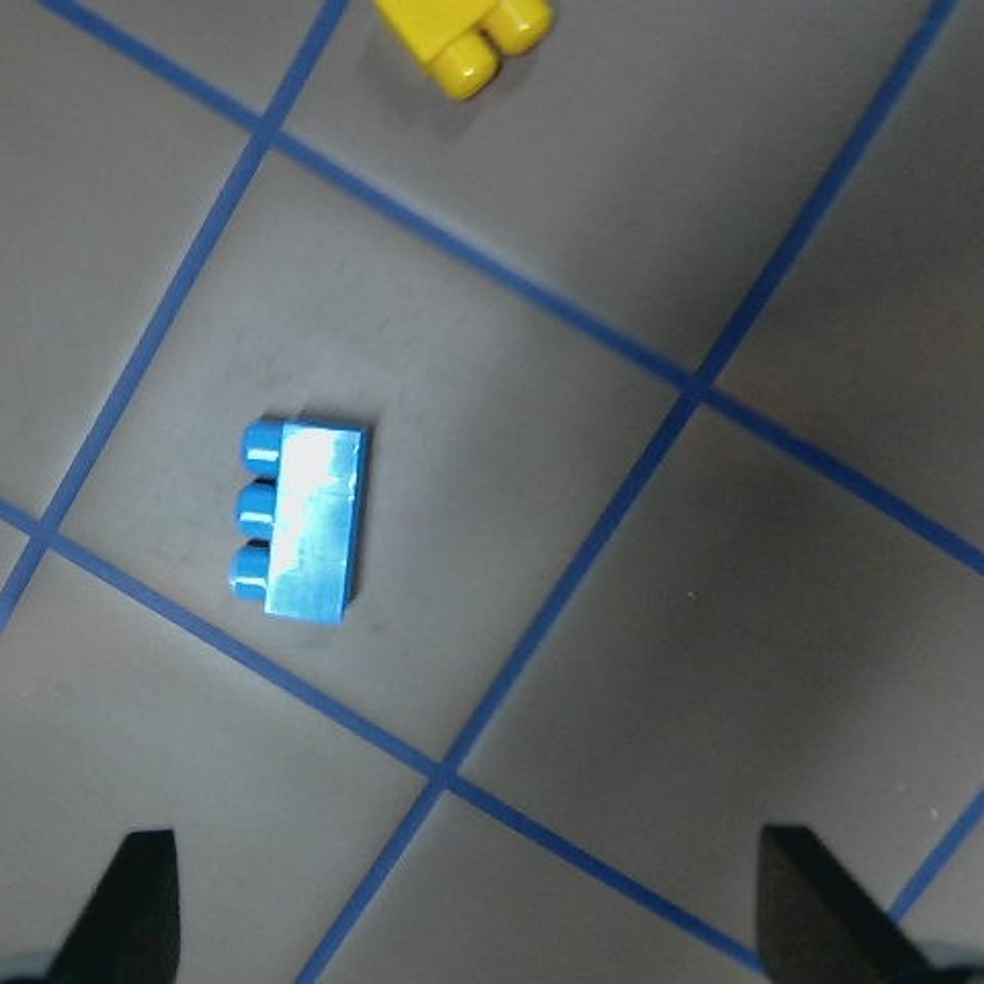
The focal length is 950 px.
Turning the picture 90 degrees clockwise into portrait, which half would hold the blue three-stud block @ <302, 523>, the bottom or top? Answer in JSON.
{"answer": "top"}
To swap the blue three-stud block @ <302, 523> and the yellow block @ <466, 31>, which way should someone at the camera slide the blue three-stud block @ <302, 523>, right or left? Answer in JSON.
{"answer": "right"}
